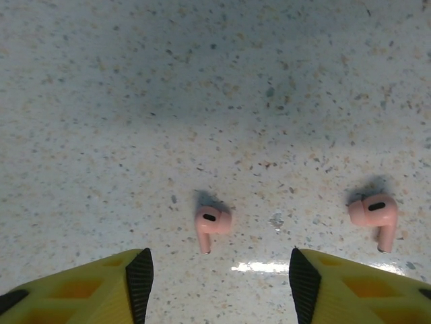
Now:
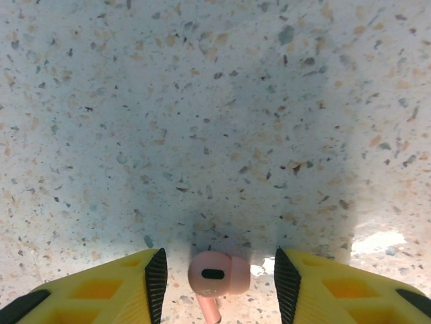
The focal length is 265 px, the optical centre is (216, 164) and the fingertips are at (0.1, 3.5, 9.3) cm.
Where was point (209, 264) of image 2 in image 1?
[207, 212]
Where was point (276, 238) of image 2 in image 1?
[251, 206]
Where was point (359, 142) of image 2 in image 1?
[303, 155]
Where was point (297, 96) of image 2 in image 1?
[272, 125]
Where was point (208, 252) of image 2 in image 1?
[209, 207]
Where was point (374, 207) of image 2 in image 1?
[308, 194]
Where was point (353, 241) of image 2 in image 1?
[295, 213]
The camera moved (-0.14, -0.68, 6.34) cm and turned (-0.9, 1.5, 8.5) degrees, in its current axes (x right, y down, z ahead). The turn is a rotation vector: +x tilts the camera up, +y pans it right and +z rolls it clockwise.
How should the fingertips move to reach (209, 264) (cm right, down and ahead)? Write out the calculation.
Same point in image 1: (207, 212)
Lens distortion: small
Corrected for the turn = (207, 212) rotated by (0.9, -1.5, -8.5) degrees = (207, 209)
Parallax in y = 209 - 264 = -55 px
Pixels from centre = 209 - 164 = 45 px
Depth = (focal length * move down - pixels from centre * move ahead) / parallax = (265 * (-0.68) - 45 * 6.34) / (-55) = (-180.2 - 285.3) / (-55) = -465.5 / (-55) = 8.5 cm
Right of the camera = (x - centre x) * depth / focal length = (209 - 216) * 8.5 / 265 = -0.2 cm
Down from the camera = (y - centre y) * depth / focal length = (264 - 164) * 8.5 / 265 = 3.2 cm
Offset = (right, down, depth) - fingertips = (-0.2, 3.2, 8.5) - (0.1, 3.5, 9.3) = (-0.3, -0.3, -0.8) cm
Would closing now pinch that exact spot? yes
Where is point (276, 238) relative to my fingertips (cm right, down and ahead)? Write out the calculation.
Same point in image 1: (251, 206)
Lens distortion: small
Corrected for the turn = (251, 206) rotated by (0.9, -1.5, -8.5) degrees = (249, 197)
Parallax in y = 197 - 238 = -41 px
Pixels from centre = 197 - 164 = 33 px
Depth = (focal length * move down - pixels from centre * move ahead) / parallax = (265 * (-0.68) - 33 * 6.34) / (-41) = (-180.2 - 209.22) / (-41) = -389.42 / (-41) = 9.5 cm
Right of the camera = (x - centre x) * depth / focal length = (276 - 216) * 9.5 / 265 = 2.2 cm
Down from the camera = (y - centre y) * depth / focal length = (238 - 164) * 9.5 / 265 = 2.7 cm
Offset = (right, down, depth) - fingertips = (2.2, 2.7, 9.5) - (0.1, 3.5, 9.3) = (2.1, -0.8, 0.2) cm
Would closing now pinch that exact spot? maybe
